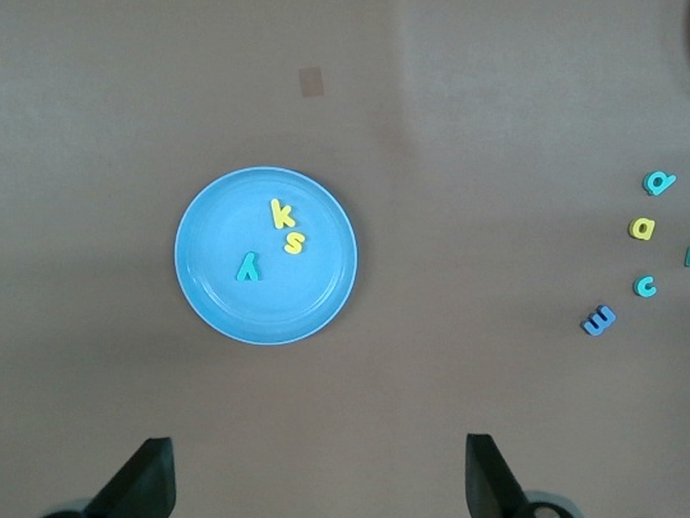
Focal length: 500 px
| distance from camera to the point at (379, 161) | 22 in |
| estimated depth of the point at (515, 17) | 21 in |
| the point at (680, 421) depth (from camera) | 25 in |
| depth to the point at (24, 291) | 22 in |
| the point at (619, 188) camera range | 22 in |
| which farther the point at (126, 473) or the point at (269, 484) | the point at (269, 484) |
